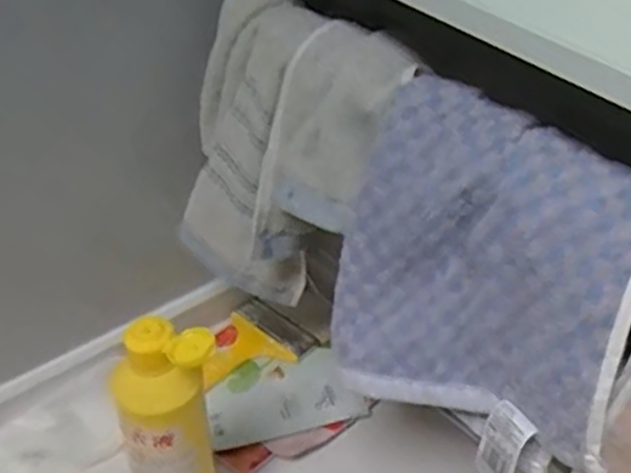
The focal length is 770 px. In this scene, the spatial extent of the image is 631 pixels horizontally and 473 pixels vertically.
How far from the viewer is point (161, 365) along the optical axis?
430 millimetres

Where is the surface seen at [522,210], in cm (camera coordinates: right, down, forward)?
(10.0, -1.3, 36.7)

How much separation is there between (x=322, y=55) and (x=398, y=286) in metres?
0.147

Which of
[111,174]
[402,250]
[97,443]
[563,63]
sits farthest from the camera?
[111,174]

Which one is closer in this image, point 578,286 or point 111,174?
point 578,286

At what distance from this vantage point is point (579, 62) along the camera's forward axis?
33.7cm

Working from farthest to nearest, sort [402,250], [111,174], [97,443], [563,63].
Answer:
[111,174], [97,443], [402,250], [563,63]

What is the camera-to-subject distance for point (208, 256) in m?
0.599

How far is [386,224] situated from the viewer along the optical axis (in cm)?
42.3

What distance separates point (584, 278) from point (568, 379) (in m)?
0.050

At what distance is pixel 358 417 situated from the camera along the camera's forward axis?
0.664 metres

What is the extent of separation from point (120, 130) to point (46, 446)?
0.282 m

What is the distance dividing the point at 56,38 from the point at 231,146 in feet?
0.474

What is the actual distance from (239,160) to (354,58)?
0.133 metres

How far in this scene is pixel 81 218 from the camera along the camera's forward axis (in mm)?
730

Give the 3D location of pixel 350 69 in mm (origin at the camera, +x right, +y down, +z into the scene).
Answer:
(20, -96, 440)

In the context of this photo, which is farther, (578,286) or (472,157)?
(472,157)

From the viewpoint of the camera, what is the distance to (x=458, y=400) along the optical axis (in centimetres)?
43.7

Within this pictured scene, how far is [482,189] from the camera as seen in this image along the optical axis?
38.6 centimetres

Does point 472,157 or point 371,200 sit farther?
point 371,200

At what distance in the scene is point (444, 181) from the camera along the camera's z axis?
394mm

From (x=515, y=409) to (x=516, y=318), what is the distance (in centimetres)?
5.4

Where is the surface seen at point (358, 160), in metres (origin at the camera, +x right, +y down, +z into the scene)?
(0.025, -0.044, 0.445)
